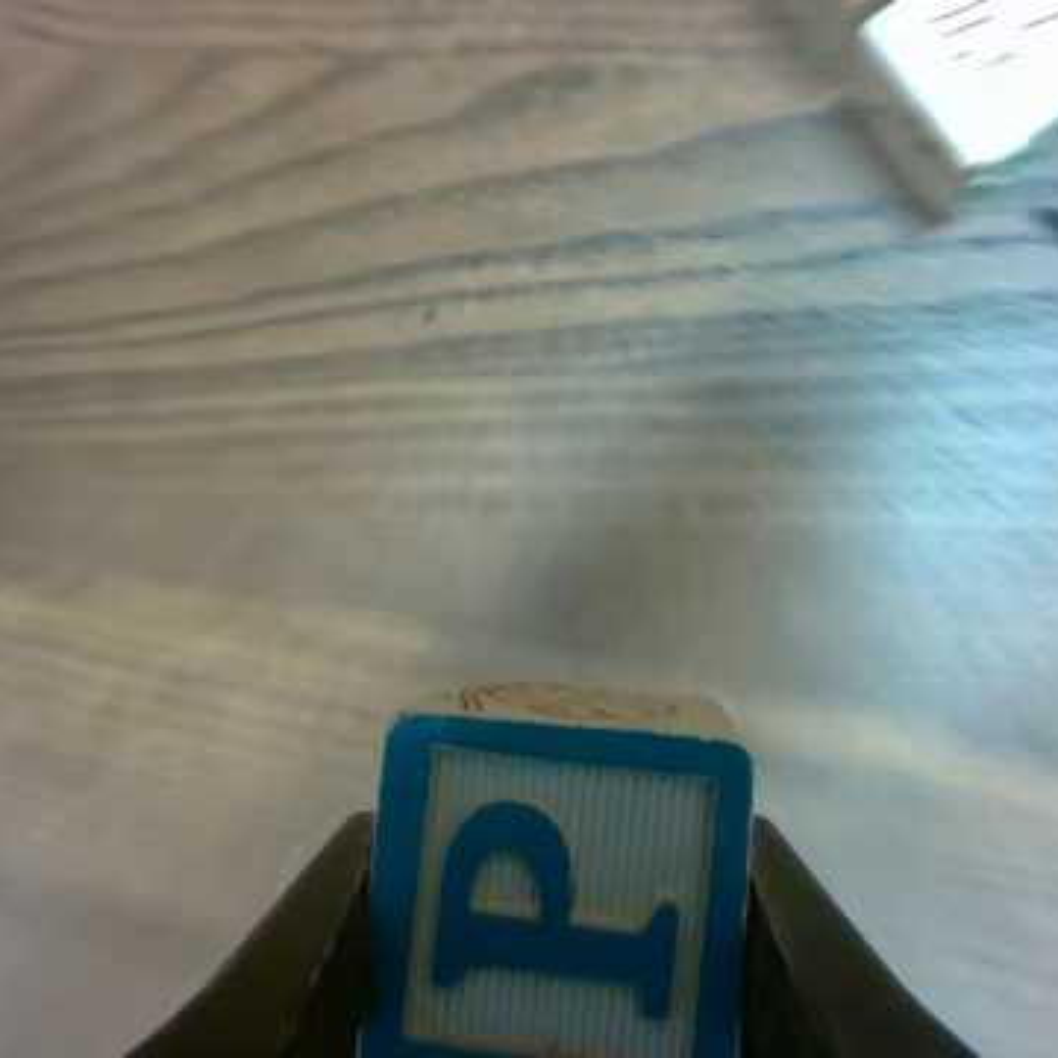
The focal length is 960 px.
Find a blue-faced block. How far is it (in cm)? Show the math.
Position in the image: (568, 794)
Edge pixels: (375, 866), (745, 886)
Size in the image = √((745 − 375)² + (886 − 866)²) = 371 px
Physical size ≈ 3.0 cm
Distance from the camera = focal length × physical size ÷ size in the image = 960 × 3.0 ÷ 371 = 7.8 cm
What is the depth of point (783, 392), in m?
0.18
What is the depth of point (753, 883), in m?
0.08
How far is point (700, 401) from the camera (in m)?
0.19
